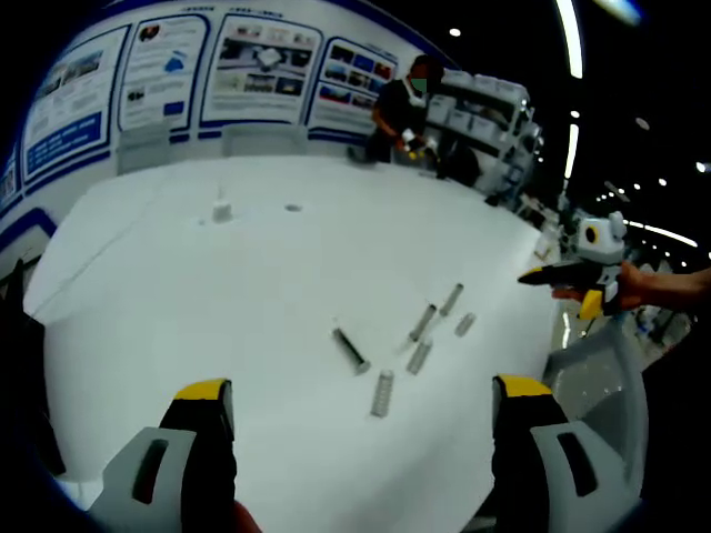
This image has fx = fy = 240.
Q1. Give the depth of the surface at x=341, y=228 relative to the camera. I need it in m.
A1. about 0.494 m

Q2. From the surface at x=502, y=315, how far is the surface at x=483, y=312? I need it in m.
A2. about 0.051 m

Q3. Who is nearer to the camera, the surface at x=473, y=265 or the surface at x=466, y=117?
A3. the surface at x=473, y=265

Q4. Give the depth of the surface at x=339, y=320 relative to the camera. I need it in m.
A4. about 0.294 m

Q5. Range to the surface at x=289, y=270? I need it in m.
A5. about 0.343 m

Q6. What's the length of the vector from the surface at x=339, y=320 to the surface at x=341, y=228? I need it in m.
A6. about 0.253 m

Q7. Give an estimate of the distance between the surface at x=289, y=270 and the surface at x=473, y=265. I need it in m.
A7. about 0.421 m

